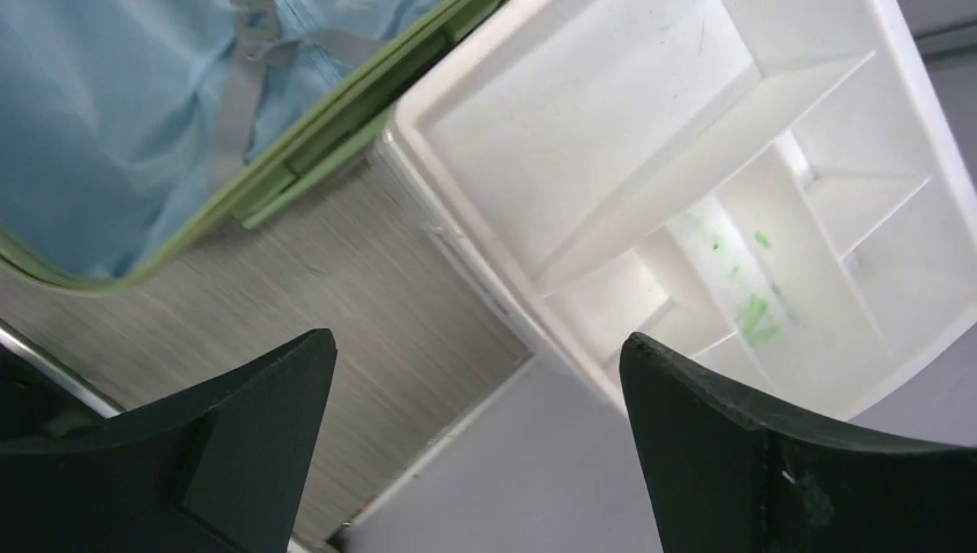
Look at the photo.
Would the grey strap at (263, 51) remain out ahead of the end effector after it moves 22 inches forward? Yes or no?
no
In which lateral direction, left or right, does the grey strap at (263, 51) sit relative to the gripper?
left
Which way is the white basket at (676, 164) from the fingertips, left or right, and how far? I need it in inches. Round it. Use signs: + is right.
4
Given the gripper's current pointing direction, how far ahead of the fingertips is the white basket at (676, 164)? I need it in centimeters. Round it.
11
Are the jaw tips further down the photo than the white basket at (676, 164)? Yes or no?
yes
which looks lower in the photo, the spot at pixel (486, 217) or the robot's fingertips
the robot's fingertips
